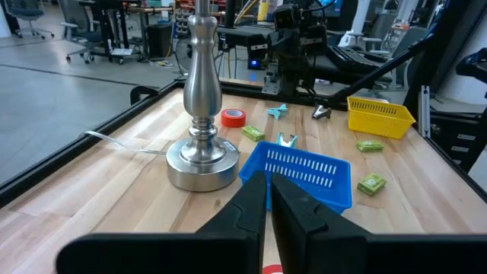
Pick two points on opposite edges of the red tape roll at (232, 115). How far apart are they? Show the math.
Actual span ≈ 5.8 cm
Edges: (221, 118), (245, 118)
Span in the image = 245 - 221 = 24 px
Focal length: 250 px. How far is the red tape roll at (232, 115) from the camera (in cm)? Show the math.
Distance from the camera = focal length × actual span / span in the image = 250 × 5.8 / 24 = 60.4 cm
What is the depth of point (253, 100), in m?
0.780
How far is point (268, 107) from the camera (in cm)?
73.9
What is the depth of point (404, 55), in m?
0.720
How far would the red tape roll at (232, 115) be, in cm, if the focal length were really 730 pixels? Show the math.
Distance from the camera = focal length × actual span / span in the image = 730 × 5.8 / 24 = 176.4 cm
